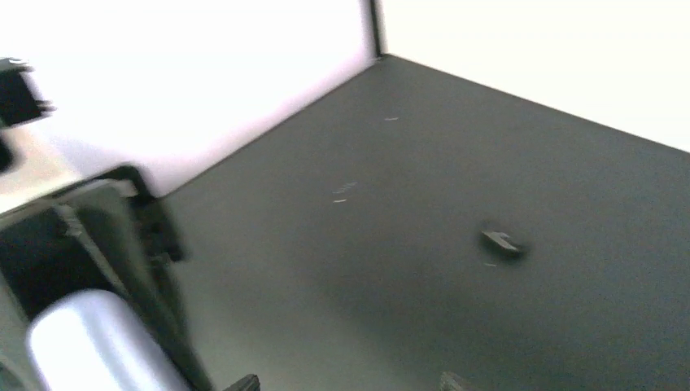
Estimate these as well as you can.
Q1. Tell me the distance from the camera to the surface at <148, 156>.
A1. Roughly 68.4 centimeters from the viewpoint.

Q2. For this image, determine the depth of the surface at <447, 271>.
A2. The surface at <447, 271> sits about 46.6 centimeters away.

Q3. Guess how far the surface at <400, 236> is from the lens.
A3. 51.7 centimeters or so.

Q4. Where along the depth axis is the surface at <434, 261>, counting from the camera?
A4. That's 48.0 centimeters.

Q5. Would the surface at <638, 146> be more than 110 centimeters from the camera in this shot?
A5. no

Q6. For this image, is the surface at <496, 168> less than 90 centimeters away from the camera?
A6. yes

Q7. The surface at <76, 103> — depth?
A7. It's 56.9 centimeters away.

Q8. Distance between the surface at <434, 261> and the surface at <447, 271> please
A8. Roughly 2.3 centimeters.

